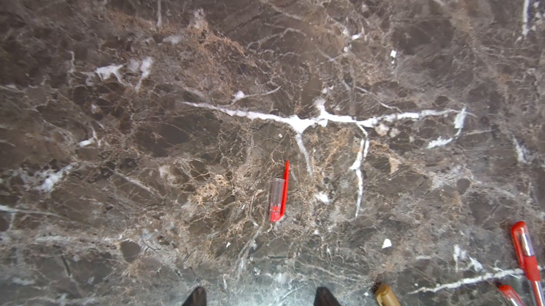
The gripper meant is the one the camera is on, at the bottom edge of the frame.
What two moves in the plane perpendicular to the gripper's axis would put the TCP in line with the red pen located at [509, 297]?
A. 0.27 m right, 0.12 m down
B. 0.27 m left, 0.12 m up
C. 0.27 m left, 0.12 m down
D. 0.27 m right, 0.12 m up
A.
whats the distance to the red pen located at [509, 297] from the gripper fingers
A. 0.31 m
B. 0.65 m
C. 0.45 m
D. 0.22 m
A.
